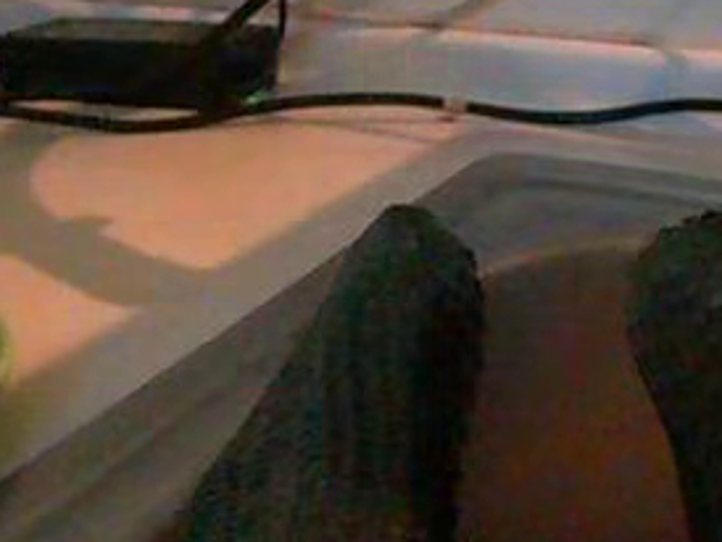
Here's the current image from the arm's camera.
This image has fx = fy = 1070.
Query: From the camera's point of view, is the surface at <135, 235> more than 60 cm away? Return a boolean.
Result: false
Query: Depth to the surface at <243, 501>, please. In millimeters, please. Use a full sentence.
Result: In this image, the depth of the surface at <243, 501> is roughly 68 mm.
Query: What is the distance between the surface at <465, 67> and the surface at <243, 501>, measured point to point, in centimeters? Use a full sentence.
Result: As the crow flies, the surface at <465, 67> to the surface at <243, 501> is 42.0 cm.
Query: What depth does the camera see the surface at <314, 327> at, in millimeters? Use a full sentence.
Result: The surface at <314, 327> is at a depth of 87 mm.
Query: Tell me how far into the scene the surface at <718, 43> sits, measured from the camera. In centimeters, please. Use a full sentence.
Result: The surface at <718, 43> has a depth from the camera of 41.9 cm.
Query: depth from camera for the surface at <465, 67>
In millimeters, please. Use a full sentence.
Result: The depth of the surface at <465, 67> is 470 mm.
